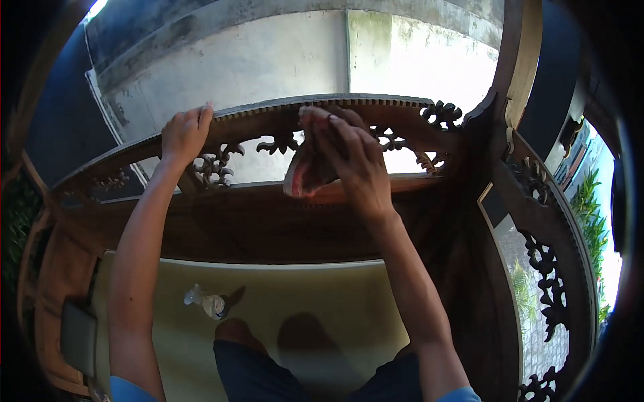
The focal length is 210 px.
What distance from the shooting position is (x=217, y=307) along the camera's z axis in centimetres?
71.2

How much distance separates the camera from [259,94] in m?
1.405

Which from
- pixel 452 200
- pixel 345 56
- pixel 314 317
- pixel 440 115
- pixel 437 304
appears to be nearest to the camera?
pixel 437 304

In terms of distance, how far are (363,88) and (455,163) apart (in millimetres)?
1083

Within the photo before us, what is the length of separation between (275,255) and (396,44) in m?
1.487

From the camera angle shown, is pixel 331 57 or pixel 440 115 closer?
pixel 440 115

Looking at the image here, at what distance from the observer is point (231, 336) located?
1.386ft

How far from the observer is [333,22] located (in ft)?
3.101

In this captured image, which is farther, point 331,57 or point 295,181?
point 331,57

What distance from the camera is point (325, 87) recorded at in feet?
4.400

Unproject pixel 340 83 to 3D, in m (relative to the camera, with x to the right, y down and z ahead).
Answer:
(0.198, -0.893, 1.308)

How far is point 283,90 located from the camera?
137.6cm

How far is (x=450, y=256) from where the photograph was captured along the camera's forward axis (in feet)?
1.561

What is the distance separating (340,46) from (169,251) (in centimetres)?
159.8

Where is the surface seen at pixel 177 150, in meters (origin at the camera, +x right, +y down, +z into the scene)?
(-0.210, -0.086, 0.262)

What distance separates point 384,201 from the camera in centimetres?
30.5

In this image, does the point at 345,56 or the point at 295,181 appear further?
the point at 345,56

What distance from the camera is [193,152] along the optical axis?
11.19 inches

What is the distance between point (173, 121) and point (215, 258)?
624mm

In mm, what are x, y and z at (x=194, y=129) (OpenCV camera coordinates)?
(-191, -123, 275)

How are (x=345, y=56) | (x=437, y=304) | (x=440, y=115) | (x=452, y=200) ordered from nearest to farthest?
(x=437, y=304), (x=440, y=115), (x=452, y=200), (x=345, y=56)

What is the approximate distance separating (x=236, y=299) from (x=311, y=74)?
4.871 feet

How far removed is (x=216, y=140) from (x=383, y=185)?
307 mm
